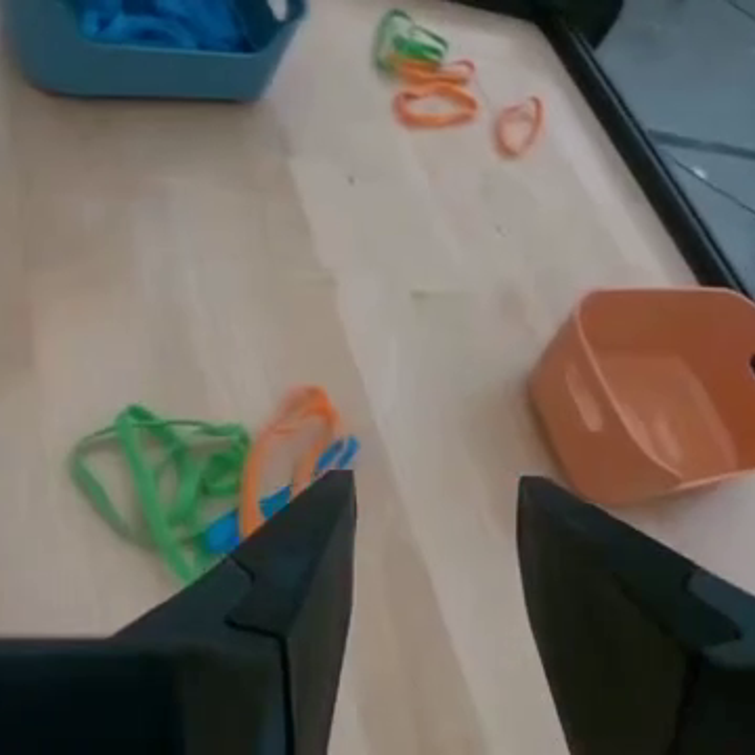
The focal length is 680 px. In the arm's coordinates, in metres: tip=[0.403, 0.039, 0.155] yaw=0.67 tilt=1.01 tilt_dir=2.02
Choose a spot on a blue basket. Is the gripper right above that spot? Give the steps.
Blue basket: at (76, 66)
Going straight down, the gripper lands at: (252, 688)
Error right in the picture ≈ -0.120 m
Error up in the picture ≈ 0.264 m
Picture right, in the arm's axes = (cos(yaw), sin(yaw)) = (cos(0.67), sin(0.67)) = (0.784, 0.621)
Picture up, in the arm's axes = (-sin(yaw), cos(yaw)) = (-0.621, 0.784)
Move = error right × picture right + error up × picture up = -0.120 × (0.784, 0.621) + 0.264 × (-0.621, 0.784) = (-0.258, 0.132) m
Target = tip + move = (0.403, 0.039) + (-0.258, 0.132) = (0.145, 0.171) m
Length of the move = √((-0.258)² + 0.132²) = 0.290 m
Lined up (within 0.02 m)? 0.290 ≥ 0.02, so no
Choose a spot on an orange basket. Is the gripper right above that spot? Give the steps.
Orange basket: at (678, 405)
Going straight down, the gripper lands at: (252, 688)
Error right in the picture ≈ 0.240 m
Error up in the picture ≈ 0.172 m
Picture right, in the arm's axes = (cos(yaw), sin(yaw)) = (cos(0.67), sin(0.67)) = (0.784, 0.621)
Picture up, in the arm's axes = (-sin(yaw), cos(yaw)) = (-0.621, 0.784)
Move = error right × picture right + error up × picture up = 0.240 × (0.784, 0.621) + 0.172 × (-0.621, 0.784) = (0.081, 0.284) m
Target = tip + move = (0.403, 0.039) + (0.081, 0.284) = (0.484, 0.323) m
Length of the move = √(0.081² + 0.284²) = 0.295 m
Lined up (within 0.02 m)? 0.295 ≥ 0.02, so no
